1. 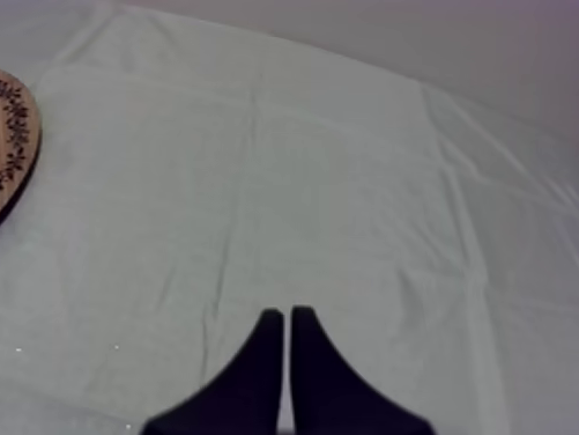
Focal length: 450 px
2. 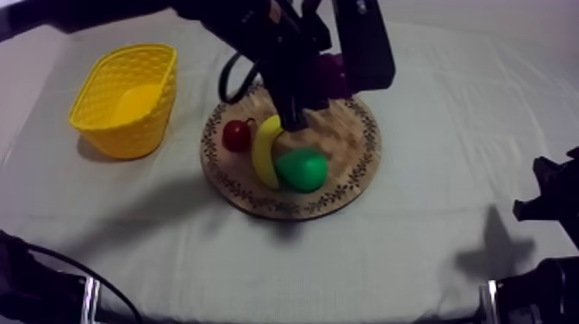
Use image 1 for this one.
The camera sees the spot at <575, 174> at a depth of 57.3 centimetres.
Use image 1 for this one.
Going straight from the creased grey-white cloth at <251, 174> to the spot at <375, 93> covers 24.6 centimetres.
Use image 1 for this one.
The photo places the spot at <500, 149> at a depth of 55.0 centimetres.
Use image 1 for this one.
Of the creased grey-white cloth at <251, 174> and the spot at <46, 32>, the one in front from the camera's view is the creased grey-white cloth at <251, 174>.
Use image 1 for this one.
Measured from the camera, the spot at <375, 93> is 55.5 centimetres away.
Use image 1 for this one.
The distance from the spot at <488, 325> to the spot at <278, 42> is 44.9 centimetres.
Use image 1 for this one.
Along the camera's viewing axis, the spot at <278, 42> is 58.4 centimetres out.
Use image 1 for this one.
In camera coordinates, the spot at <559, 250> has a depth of 43.4 centimetres.
